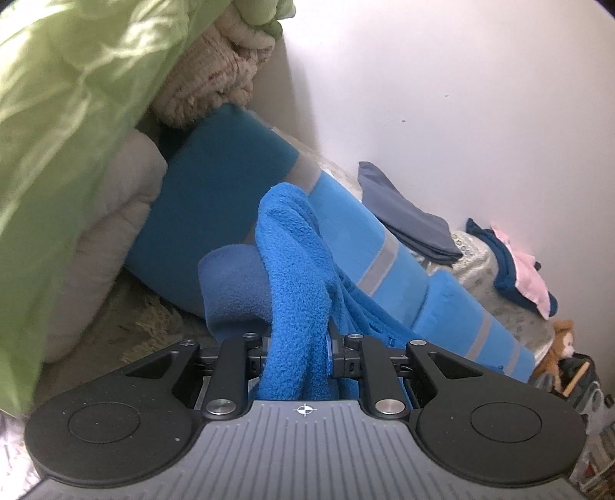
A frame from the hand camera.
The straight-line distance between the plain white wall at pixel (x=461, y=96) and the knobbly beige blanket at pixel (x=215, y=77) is 64.0 centimeters.
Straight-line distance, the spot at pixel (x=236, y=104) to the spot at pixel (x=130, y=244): 27.5 centimeters.
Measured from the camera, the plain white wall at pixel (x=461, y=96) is 58.6 centimeters away.
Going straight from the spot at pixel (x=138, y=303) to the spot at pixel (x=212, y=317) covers 32.0 centimeters.
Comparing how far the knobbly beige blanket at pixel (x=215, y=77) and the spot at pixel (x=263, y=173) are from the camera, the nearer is the knobbly beige blanket at pixel (x=215, y=77).
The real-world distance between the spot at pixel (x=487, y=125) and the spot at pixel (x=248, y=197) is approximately 69.6 centimeters.
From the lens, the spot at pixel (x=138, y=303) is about 37.5 centimeters away.
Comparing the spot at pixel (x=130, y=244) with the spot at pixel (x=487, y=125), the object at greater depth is the spot at pixel (x=487, y=125).
